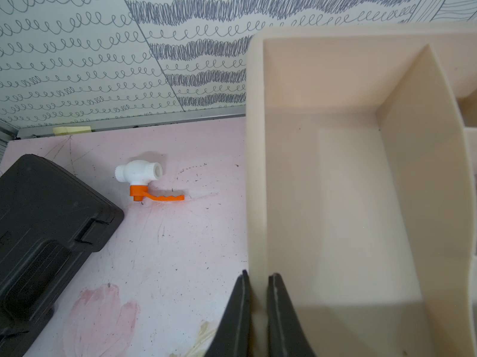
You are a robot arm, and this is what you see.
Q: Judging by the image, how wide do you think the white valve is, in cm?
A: It's about 4.1 cm across.
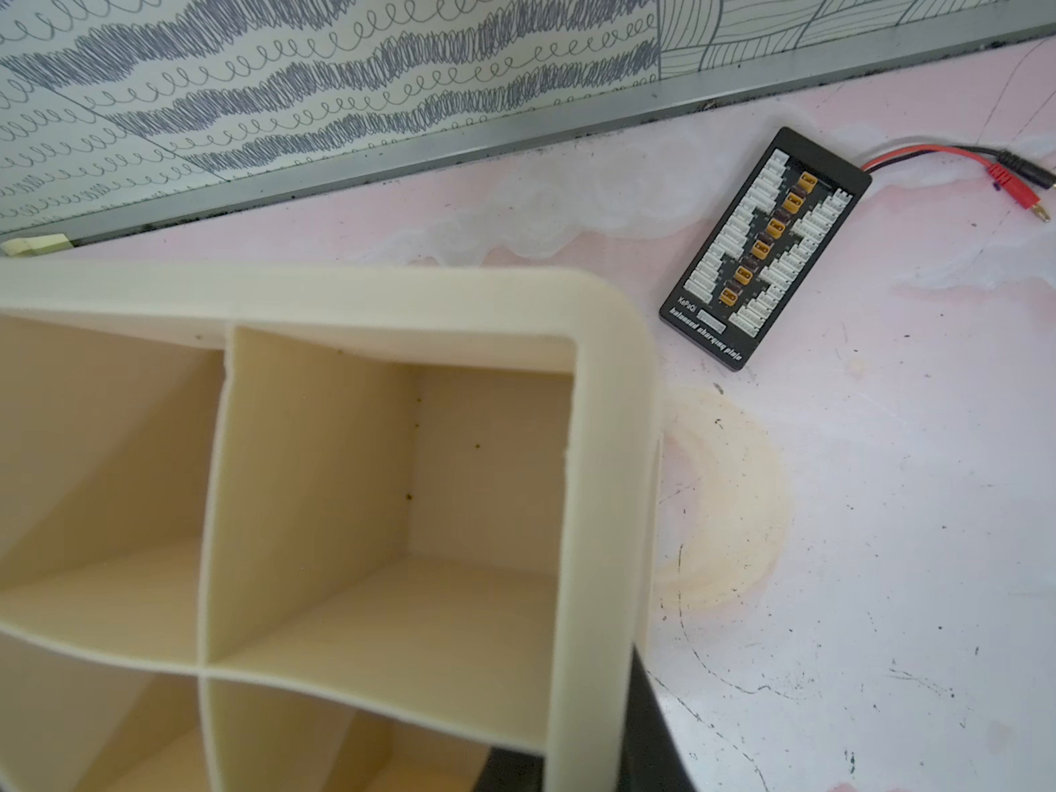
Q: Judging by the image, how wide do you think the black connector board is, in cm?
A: It's about 6.6 cm across.
